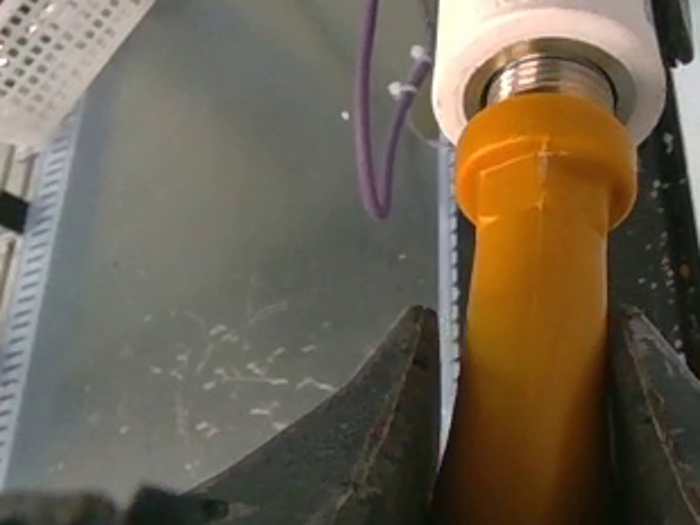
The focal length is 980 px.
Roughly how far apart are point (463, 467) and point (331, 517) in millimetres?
37

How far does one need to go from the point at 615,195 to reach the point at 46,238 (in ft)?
2.296

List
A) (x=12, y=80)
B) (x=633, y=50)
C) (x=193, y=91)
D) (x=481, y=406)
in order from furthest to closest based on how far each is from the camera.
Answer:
(x=12, y=80)
(x=193, y=91)
(x=633, y=50)
(x=481, y=406)

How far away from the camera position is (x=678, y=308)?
0.443m

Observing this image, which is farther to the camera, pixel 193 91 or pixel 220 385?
pixel 193 91

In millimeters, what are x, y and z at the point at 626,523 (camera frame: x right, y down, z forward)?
(29, 27, 99)

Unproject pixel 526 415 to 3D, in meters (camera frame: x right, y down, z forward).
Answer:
(0.020, 0.017, 0.111)

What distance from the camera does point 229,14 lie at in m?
0.763

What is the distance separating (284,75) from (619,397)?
60.8 cm

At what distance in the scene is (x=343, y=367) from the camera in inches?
21.73

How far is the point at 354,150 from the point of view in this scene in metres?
0.617

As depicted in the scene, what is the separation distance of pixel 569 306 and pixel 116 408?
0.568 metres

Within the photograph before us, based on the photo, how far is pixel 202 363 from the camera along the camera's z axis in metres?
0.623

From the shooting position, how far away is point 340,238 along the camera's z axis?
593 mm

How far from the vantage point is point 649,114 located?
148 millimetres

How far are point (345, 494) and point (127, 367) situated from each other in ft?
1.976

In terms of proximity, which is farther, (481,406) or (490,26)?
(490,26)

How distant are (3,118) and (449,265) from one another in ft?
1.448

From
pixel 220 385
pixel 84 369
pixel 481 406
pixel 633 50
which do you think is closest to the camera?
pixel 481 406

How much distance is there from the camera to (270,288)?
61.4 centimetres

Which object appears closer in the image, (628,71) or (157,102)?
(628,71)

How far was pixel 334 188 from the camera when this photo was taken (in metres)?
0.614

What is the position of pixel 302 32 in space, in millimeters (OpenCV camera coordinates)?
(-32, -163, 700)
